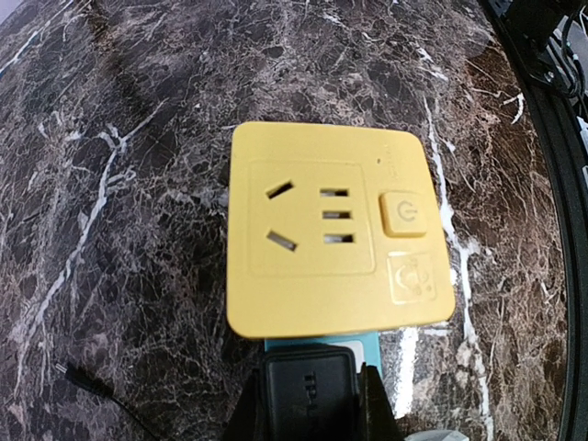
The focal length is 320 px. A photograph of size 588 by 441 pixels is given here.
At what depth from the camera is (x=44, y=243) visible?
0.165 meters

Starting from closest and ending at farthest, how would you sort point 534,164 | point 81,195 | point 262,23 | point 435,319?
point 435,319
point 81,195
point 534,164
point 262,23

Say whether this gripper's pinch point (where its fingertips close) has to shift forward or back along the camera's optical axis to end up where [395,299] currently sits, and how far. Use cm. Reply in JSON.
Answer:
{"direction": "back", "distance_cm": 2.1}

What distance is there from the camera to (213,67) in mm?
220

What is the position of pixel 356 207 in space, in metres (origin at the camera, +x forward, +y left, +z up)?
(0.079, -0.018, 0.004)

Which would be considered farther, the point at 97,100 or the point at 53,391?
the point at 97,100

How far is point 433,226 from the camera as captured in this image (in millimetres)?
80

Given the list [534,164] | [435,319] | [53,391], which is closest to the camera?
[435,319]

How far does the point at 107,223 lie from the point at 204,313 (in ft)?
0.271

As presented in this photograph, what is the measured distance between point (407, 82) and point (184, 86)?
17.3 cm

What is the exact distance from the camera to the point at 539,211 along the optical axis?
7.25 inches

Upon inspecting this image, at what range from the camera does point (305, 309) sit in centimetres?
6.9

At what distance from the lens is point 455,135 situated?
0.204 meters

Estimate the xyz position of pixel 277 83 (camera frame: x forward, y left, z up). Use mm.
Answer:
(214, 6, 101)

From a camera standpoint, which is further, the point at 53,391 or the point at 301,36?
the point at 301,36

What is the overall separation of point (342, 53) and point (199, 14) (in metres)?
0.144

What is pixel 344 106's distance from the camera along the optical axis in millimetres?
208

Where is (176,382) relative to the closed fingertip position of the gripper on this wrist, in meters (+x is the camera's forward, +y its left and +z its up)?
(0.049, 0.059, -0.029)

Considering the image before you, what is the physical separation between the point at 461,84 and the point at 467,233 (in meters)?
0.140

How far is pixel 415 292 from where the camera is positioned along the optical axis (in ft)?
0.238

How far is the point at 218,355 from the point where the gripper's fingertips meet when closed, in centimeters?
6.8

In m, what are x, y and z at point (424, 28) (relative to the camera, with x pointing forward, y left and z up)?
(0.255, -0.138, 0.193)

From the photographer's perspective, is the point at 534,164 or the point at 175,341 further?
the point at 534,164

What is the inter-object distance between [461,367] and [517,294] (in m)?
0.063

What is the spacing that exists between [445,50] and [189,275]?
29.1 cm

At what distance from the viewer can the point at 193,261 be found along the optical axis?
166 mm

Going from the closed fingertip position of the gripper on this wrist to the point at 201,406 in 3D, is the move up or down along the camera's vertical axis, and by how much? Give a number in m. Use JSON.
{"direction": "down", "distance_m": 0.040}
